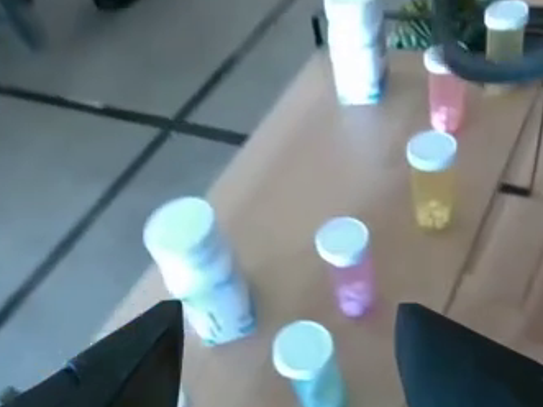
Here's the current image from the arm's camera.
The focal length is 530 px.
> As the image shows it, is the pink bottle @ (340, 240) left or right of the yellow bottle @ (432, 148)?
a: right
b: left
b
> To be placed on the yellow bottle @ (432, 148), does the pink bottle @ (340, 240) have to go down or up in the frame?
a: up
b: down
a
